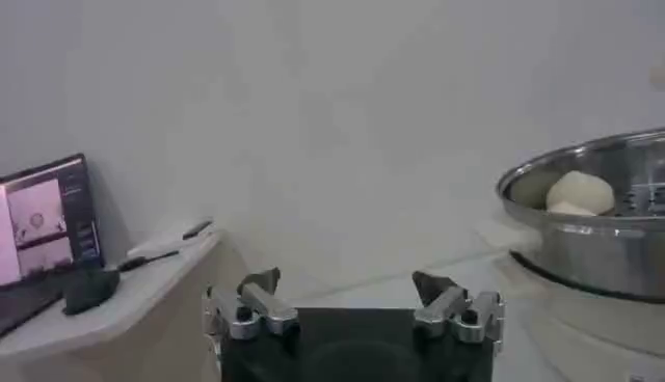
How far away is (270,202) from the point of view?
74.9 cm

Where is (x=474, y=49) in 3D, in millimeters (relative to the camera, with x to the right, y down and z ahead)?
(271, -268, 642)

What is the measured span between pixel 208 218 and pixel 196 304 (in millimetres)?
223

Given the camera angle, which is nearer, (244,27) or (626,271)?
(626,271)

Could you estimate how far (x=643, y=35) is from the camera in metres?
0.606

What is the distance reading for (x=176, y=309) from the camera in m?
0.830

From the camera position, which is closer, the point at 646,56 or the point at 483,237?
the point at 483,237

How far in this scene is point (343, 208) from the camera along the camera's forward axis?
735mm

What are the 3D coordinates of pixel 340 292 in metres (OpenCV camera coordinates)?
(0.022, 0.225, 0.765)

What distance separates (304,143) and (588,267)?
527mm

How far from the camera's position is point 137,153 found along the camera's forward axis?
75.2cm

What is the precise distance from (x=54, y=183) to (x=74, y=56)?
27.5 cm

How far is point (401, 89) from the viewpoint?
2.204ft

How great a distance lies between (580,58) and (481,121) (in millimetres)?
201

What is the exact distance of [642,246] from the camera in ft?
0.857

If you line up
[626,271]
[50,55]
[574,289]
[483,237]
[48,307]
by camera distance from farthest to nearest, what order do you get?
[50,55] → [48,307] → [483,237] → [574,289] → [626,271]

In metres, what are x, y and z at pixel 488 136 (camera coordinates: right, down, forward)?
(0.313, -0.108, 0.674)

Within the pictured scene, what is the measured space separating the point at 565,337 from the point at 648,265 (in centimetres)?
14.2

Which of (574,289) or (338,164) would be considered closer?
(574,289)

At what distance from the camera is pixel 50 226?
28.95 inches

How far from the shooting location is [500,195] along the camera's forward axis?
0.403m

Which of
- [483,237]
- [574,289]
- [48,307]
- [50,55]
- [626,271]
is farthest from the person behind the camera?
[50,55]

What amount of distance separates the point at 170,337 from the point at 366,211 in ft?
1.924
